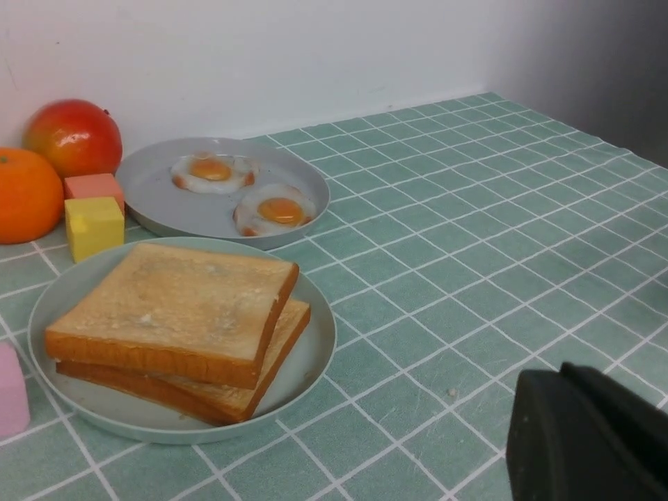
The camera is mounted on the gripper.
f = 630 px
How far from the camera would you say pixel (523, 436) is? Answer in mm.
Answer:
110 millimetres
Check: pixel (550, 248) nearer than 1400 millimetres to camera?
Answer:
yes
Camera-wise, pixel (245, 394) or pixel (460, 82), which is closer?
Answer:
pixel (245, 394)
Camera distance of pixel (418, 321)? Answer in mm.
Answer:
489 millimetres
